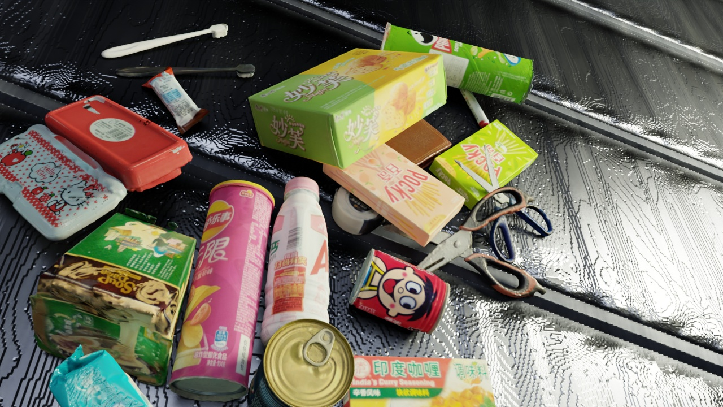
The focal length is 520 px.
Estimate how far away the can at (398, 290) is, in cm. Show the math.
Opposite edges: (358, 274), (443, 310)
Actual size across the view ≈ 10.0 cm
Size in pixels = sqrt((443 - 358)^2 + (310 - 274)^2) = 92 px
Distance from the camera = focal length * actual size / size in pixels = 520 * 10.0 / 92 = 56.5 cm
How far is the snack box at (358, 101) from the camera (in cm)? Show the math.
Opposite edges: (260, 143), (442, 60)
Actual size across the view ≈ 25.7 cm
Size in pixels = sqrt((442 - 260)^2 + (143 - 60)^2) = 200 px
Distance from the camera = focal length * actual size / size in pixels = 520 * 25.7 / 200 = 66.8 cm
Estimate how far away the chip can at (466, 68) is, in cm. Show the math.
Opposite edges: (381, 45), (532, 84)
Actual size across the view ≈ 24.3 cm
Size in pixels = sqrt((532 - 381)^2 + (84 - 45)^2) = 156 px
Distance from the camera = focal length * actual size / size in pixels = 520 * 24.3 / 156 = 81.0 cm
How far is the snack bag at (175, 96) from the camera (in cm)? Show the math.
Opposite edges: (156, 75), (195, 124)
Actual size across the view ≈ 8.1 cm
Size in pixels = sqrt((195 - 156)^2 + (124 - 75)^2) = 63 px
Distance from the camera = focal length * actual size / size in pixels = 520 * 8.1 / 63 = 66.9 cm
